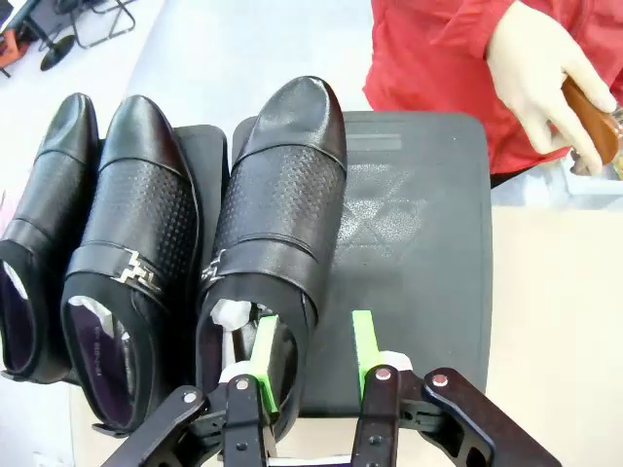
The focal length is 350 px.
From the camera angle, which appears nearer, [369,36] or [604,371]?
[604,371]

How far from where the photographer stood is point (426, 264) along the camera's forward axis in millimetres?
267

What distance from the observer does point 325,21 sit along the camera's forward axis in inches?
67.95

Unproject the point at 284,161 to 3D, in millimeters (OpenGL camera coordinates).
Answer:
(-19, 52, -230)

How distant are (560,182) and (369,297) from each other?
56.00 inches

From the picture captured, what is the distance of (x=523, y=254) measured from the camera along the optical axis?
1.134 feet

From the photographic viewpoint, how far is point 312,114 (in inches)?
9.54

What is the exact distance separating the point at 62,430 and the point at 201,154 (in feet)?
5.769

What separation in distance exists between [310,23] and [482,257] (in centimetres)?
192.0

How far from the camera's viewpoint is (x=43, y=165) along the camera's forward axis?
0.822 feet

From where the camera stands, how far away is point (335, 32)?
1695 mm

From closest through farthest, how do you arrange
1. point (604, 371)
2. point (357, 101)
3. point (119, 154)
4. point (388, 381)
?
point (388, 381) → point (119, 154) → point (604, 371) → point (357, 101)

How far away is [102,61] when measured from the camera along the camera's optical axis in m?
1.788

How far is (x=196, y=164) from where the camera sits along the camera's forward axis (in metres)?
0.282

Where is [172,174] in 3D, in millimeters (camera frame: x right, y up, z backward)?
(-109, 51, -258)

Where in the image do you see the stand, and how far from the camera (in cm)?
(419,234), 26.7 cm

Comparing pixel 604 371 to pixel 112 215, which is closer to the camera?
pixel 112 215

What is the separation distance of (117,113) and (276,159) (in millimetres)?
159
